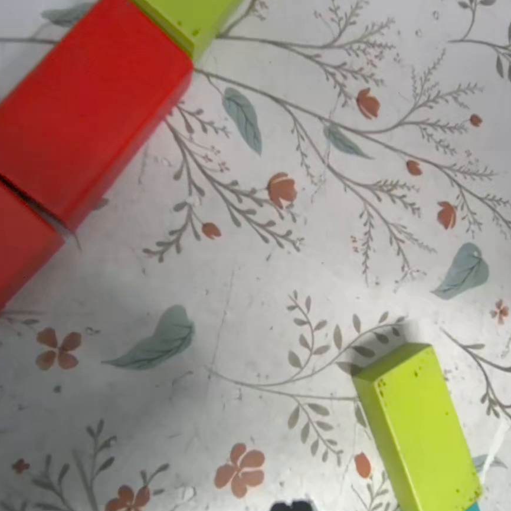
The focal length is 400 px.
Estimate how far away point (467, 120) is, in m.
0.18
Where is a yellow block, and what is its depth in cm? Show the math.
Position in the image: (403, 392)
Edge pixels: (380, 454), (460, 426)
Size in the image = sqrt((460 - 380)^2 + (454 - 426)^2) = 85 px
Actual size: about 3.2 cm
Depth = focal length * actual size / size in the image = 400 * 3.2 / 85 = 15.1 cm
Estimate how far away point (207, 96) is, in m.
0.14
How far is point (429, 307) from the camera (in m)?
0.17
